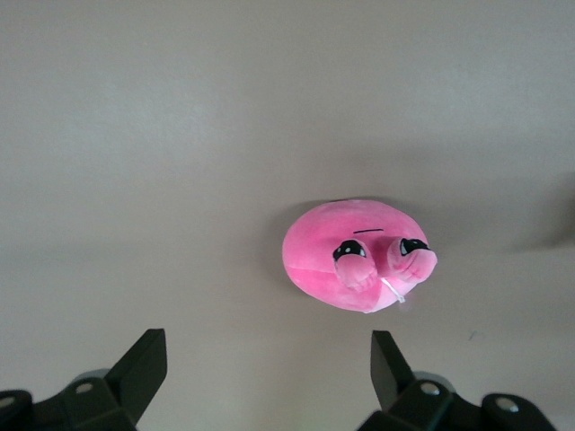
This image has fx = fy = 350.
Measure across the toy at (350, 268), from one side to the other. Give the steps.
Real size ~ 14.4 cm
Opposite edges: (333, 304), (383, 204)
Size in pixels = sqrt((383 - 333)**2 + (304 - 204)**2) = 112 px
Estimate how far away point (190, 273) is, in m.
0.554
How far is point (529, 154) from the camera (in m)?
0.518
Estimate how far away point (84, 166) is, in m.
0.511
